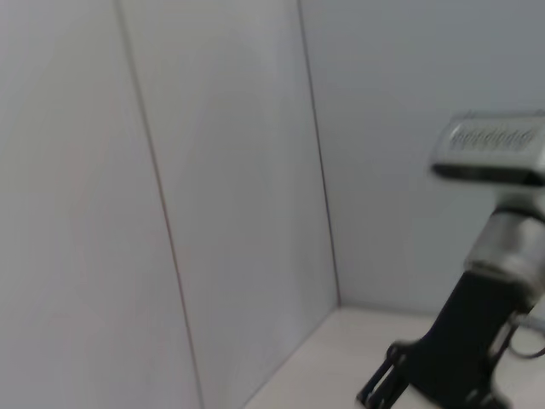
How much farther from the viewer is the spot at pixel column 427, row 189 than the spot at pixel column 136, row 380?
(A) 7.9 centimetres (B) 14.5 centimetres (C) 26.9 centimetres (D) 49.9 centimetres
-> C
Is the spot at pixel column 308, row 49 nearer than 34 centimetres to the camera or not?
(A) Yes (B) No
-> B
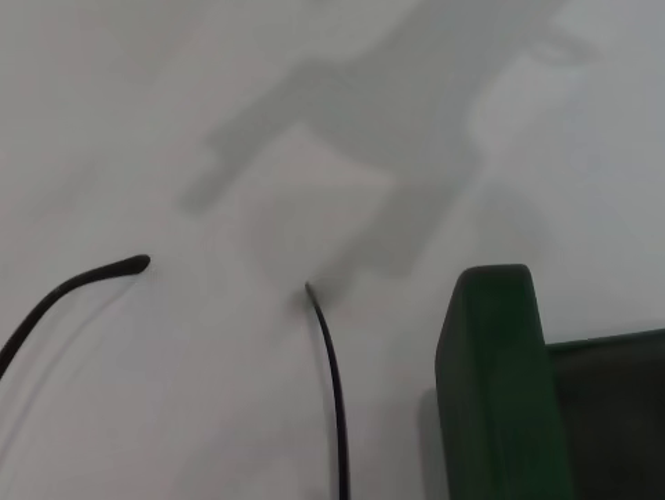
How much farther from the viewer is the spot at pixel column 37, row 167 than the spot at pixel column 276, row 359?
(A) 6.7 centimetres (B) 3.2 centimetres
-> A
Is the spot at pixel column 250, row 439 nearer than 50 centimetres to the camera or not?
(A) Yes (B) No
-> A
